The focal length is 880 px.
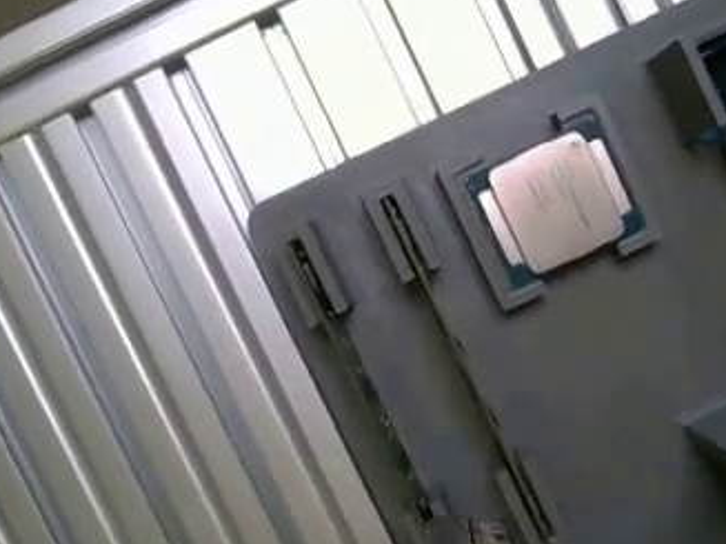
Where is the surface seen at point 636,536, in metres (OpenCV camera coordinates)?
(0.103, 0.100, 0.324)

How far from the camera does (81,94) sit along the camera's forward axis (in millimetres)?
340

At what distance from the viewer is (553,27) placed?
332mm

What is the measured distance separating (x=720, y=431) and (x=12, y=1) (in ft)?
3.789

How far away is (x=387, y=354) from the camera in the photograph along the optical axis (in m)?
0.329

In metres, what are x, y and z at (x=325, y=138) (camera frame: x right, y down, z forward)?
(-0.014, -0.051, 0.338)

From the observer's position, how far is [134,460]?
1.121ft

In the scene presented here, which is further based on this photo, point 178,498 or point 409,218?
point 178,498

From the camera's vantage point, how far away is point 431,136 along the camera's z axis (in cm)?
32.7

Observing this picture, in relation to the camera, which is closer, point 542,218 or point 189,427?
point 542,218

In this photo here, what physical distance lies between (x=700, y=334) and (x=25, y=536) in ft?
0.891

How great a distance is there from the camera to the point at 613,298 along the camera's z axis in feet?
1.062

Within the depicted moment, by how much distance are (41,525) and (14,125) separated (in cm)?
15.6

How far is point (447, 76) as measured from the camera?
333 mm

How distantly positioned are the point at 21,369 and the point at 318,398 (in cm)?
11.6

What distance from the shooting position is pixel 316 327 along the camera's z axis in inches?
13.15
